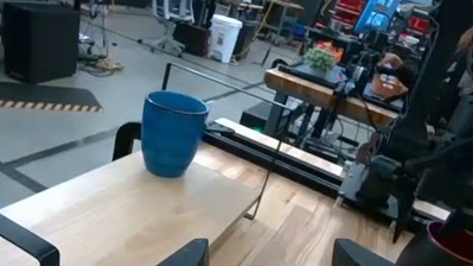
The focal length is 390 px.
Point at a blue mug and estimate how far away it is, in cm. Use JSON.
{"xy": [176, 113], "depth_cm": 48.6}
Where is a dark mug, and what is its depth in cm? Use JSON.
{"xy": [449, 259], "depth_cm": 43.8}
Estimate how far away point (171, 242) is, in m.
0.42
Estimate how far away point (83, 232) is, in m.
0.40
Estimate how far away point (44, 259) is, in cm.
17.2
